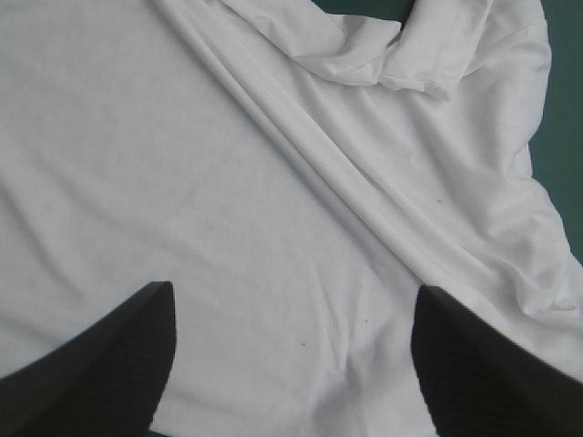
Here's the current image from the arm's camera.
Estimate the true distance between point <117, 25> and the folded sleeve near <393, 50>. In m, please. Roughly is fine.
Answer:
They're about 0.22 metres apart.
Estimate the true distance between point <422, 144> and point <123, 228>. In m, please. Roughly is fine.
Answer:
They're about 0.25 metres apart.
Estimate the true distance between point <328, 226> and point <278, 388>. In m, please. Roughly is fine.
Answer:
They're about 0.13 metres apart.
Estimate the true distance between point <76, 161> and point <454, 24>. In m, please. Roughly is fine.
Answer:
They're about 0.33 metres apart.
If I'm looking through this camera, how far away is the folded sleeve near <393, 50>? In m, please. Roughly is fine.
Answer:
0.38 metres.
